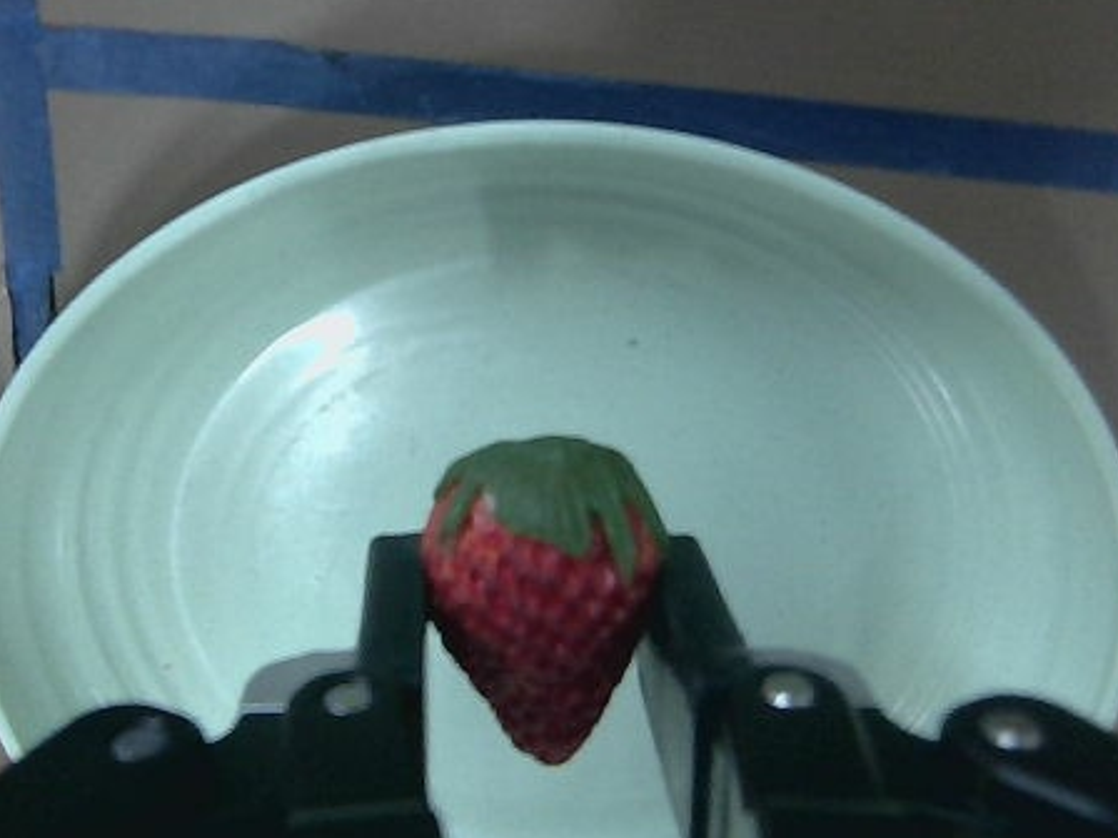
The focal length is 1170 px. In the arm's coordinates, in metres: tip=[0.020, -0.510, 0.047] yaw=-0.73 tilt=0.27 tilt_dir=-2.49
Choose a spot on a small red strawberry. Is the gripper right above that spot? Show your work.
Small red strawberry: pixel (542, 547)
Spot straight below the gripper: (538, 603)
Gap right in the picture ≈ 0.000 m
Gap up in the picture ≈ 0.020 m
Picture right, in the arm's axes = (cos(yaw), sin(yaw)) = (cos(-0.73), sin(-0.73)) = (0.745, -0.667)
Picture up, in the arm's axes = (-sin(yaw), cos(yaw)) = (0.667, 0.745)
Move = gap right × picture right + gap up × picture up = 0.000 × (0.745, -0.667) + 0.020 × (0.667, 0.745) = (0.013, 0.015) m
Target = tip + move = (0.020, -0.510) + (0.013, 0.015) = (0.033, -0.495) m
Length of the move = √(0.013² + 0.015²) = 0.01985 m
Lined up (within 0.02 m)? 0.01985 < 0.02, so yes
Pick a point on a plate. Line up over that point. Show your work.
Plate: pixel (887, 460)
Spot straight below the gripper: (538, 603)
Gap right in the picture ≈ 0.057 m
Gap up in the picture ≈ -0.004 m
Picture right, in the arm's axes = (cos(yaw), sin(yaw)) = (cos(-0.73), sin(-0.73)) = (0.745, -0.667)
Picture up, in the arm's axes = (-sin(yaw), cos(yaw)) = (0.667, 0.745)
Move = gap right × picture right + gap up × picture up = 0.057 × (0.745, -0.667) + (-0.004) × (0.667, 0.745) = (0.040, -0.041) m
Target = tip + move = (0.020, -0.510) + (0.040, -0.041) = (0.060, -0.551) m
Length of the move = √(0.040² + (-0.041)²) = 0.057 m
Already lined up (within 0.02 m)? 0.057 ≥ 0.02, so no
